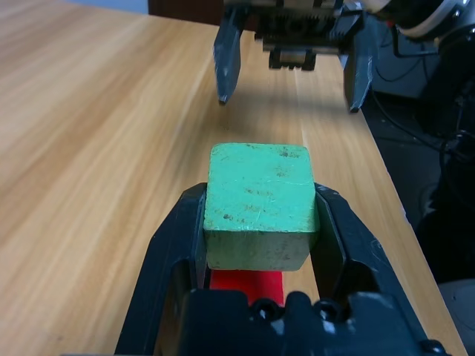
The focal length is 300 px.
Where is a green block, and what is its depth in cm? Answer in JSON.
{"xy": [263, 224], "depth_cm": 10.2}
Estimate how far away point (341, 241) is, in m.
0.087
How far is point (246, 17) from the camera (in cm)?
20.8
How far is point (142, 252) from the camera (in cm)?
20.7
